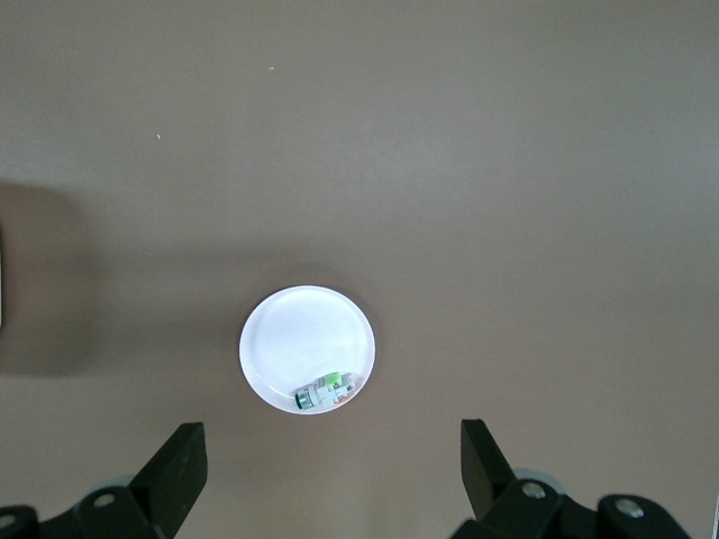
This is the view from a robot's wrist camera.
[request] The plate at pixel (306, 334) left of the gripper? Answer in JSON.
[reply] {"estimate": true}
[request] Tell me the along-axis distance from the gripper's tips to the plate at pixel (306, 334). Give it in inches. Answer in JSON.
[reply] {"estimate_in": 17.2}
